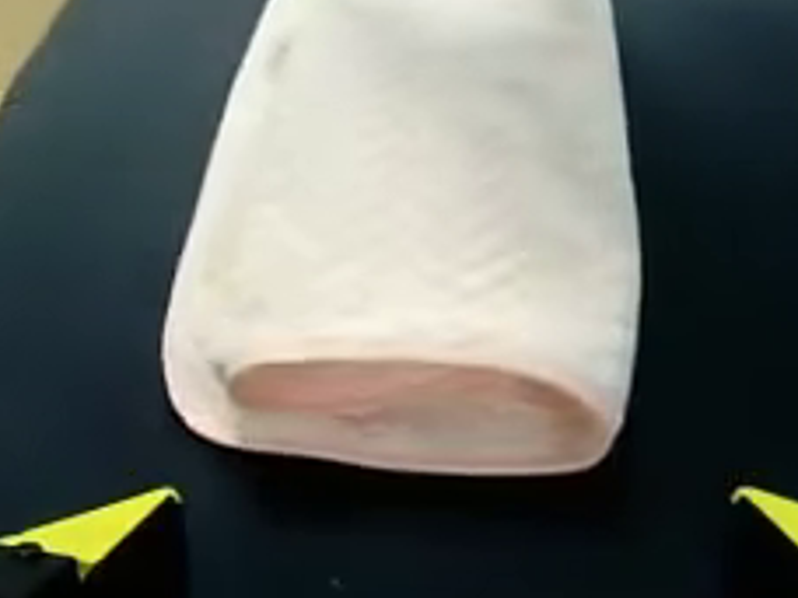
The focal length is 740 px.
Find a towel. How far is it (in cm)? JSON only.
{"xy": [404, 292], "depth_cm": 27.6}
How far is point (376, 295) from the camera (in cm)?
27.5
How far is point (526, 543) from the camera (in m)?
0.261
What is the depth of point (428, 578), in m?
0.252
